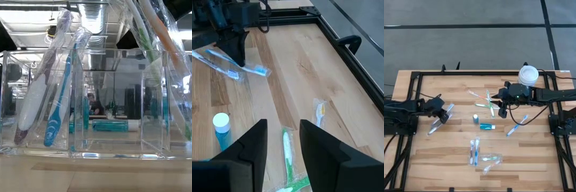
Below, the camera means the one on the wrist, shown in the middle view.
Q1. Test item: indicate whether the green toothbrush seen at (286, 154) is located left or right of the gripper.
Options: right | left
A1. right

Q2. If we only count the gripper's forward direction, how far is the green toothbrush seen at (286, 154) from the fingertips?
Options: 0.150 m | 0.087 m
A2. 0.150 m

